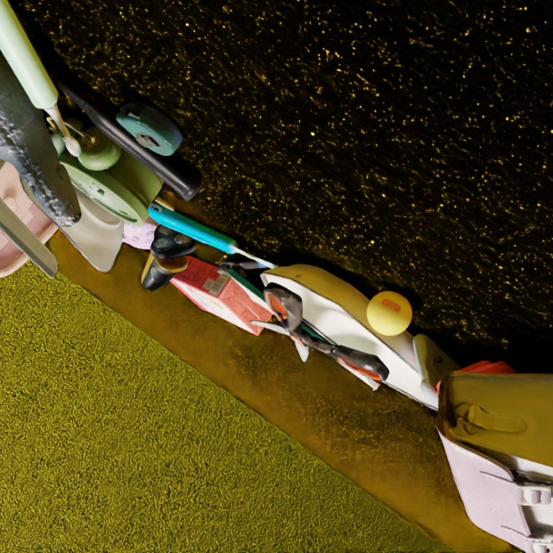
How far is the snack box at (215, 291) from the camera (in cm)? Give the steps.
Edge pixels: (180, 272), (262, 331)
Actual span parallel to the image plane ≈ 14.8 cm
Apparent span = sqrt((262 - 180)^2 + (331 - 272)^2) = 101 px
Focal length ≈ 820 px
Distance = focal length * actual span / apparent span = 820 * 14.8 / 101 = 120.2 cm
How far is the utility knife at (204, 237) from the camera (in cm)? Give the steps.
Edge pixels: (147, 208), (273, 267)
Actual span parallel to the image plane ≈ 16.4 cm
Apparent span = sqrt((273 - 147)^2 + (267 - 208)^2) = 139 px
Distance = focal length * actual span / apparent span = 820 * 16.4 / 139 = 96.7 cm
